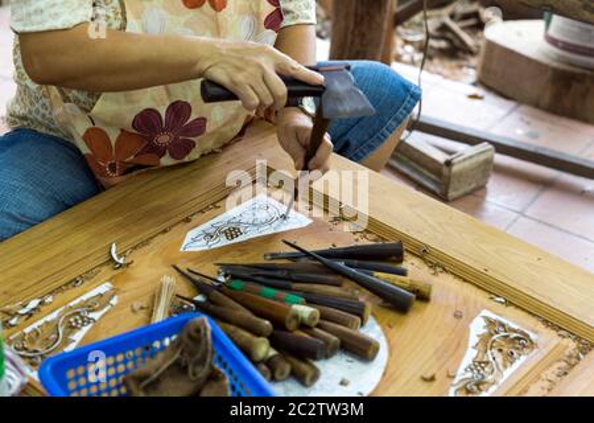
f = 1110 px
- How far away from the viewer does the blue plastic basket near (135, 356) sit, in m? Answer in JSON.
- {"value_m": 1.285}
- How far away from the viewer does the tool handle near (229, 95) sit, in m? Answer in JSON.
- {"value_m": 1.426}
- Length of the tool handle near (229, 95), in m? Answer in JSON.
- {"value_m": 0.159}
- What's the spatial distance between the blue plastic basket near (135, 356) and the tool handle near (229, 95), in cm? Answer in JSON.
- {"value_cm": 36.0}
